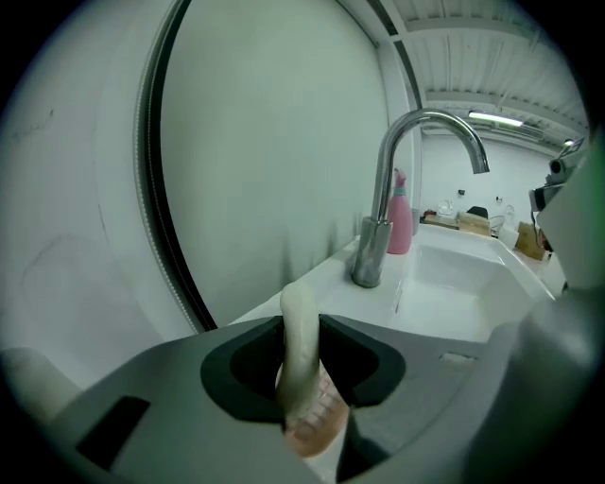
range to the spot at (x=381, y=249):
19 cm
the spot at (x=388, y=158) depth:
15 cm
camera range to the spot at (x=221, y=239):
23 cm
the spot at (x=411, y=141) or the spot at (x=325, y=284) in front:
the spot at (x=325, y=284)
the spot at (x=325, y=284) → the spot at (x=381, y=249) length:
10 cm
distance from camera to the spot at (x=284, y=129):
27 cm
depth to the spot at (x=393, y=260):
31 cm
